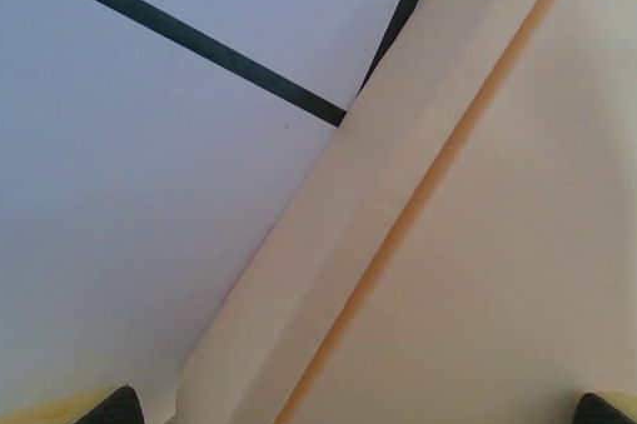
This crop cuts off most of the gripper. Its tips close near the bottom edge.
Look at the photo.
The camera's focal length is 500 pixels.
**What's the move from fingertips to the paper box at (542, 254), per gripper axis? No need to be exact.**
right 3 cm; up 3 cm; forward 0 cm

